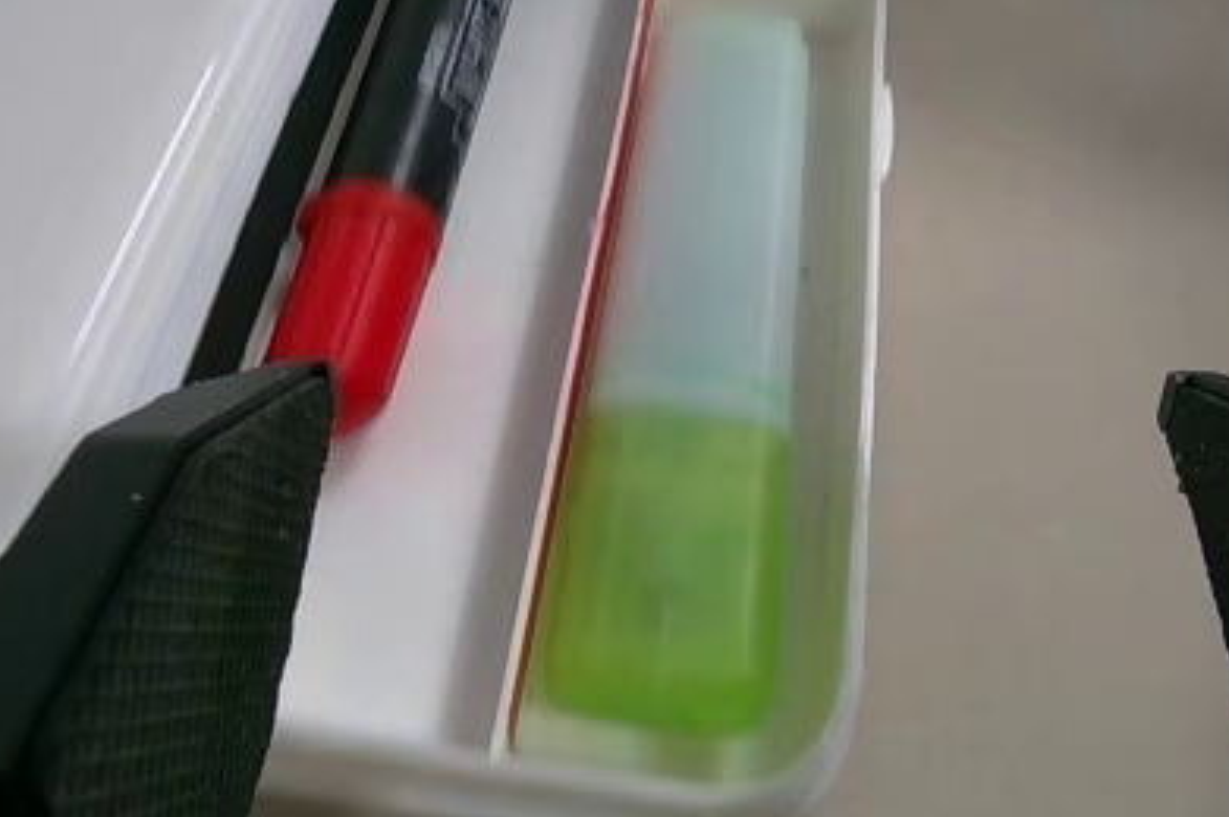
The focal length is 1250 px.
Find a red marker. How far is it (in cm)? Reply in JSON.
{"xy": [407, 105], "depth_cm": 17.3}
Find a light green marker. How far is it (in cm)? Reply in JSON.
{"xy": [693, 394], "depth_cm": 15.8}
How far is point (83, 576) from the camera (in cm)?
6.5
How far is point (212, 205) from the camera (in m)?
0.151
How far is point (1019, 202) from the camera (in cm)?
20.1
